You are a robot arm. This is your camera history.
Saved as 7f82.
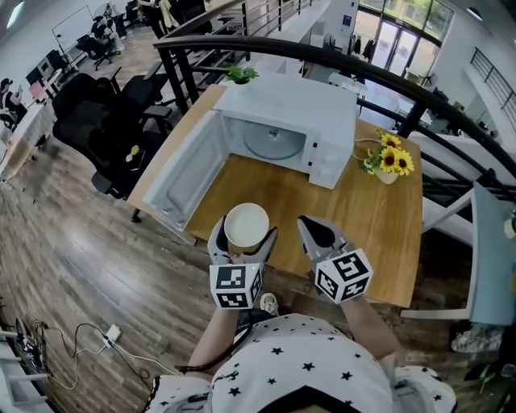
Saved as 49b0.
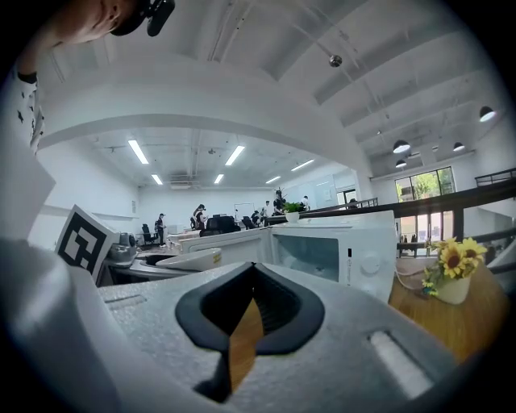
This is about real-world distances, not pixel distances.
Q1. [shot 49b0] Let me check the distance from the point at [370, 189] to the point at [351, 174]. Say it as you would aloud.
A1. One hundred twenty-three centimetres.

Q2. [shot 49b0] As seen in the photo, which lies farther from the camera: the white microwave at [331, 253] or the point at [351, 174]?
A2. The point at [351, 174].

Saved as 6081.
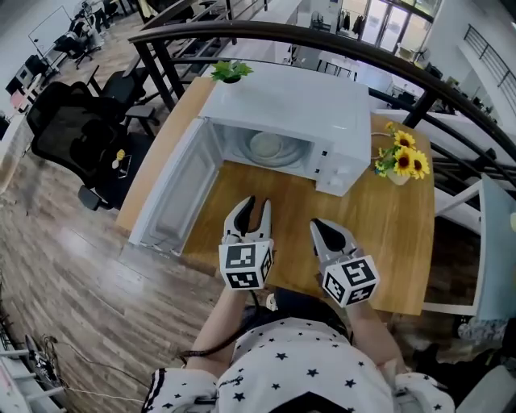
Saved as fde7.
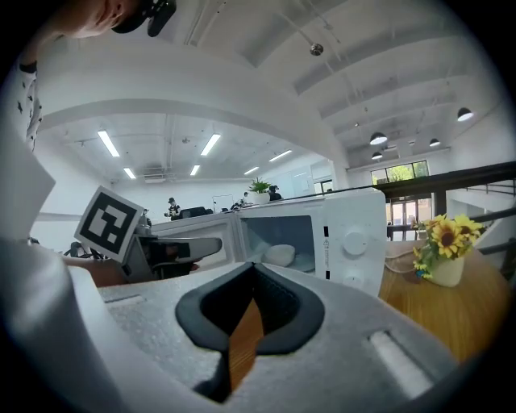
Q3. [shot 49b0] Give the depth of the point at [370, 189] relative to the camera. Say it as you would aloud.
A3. Three hundred ninety-two centimetres.

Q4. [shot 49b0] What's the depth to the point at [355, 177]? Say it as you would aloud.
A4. Three hundred fifty-eight centimetres.

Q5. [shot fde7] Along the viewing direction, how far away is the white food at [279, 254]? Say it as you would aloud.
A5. Thirty-eight centimetres.

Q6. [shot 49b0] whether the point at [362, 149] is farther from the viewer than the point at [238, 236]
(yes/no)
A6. Yes.

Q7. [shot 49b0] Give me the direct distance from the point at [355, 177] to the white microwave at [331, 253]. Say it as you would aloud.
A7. Four hundred fifty-six centimetres.

